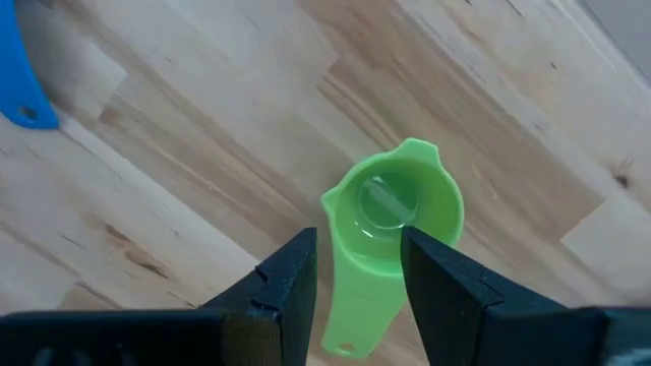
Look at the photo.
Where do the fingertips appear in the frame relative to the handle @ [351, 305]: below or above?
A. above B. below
A.
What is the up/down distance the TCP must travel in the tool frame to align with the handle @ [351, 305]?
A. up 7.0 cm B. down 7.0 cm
B.
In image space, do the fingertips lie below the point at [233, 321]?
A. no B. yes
A.
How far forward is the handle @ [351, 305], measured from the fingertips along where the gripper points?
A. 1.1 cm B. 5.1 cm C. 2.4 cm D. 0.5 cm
B.
